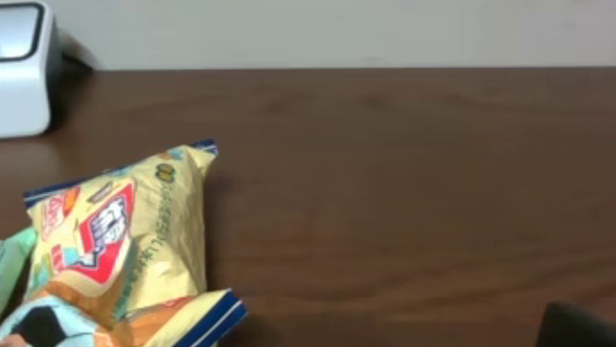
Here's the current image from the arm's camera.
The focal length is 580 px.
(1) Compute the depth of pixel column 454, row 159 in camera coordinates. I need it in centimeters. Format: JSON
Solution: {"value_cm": 44.7}
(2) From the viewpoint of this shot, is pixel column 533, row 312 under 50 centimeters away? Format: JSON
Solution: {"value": true}
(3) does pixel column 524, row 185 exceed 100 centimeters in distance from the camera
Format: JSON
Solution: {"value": false}
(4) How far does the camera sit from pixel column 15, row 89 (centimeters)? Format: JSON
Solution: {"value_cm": 42.9}
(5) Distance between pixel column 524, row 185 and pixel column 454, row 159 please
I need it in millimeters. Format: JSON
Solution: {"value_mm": 52}
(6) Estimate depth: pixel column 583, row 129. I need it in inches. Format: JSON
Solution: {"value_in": 19.3}
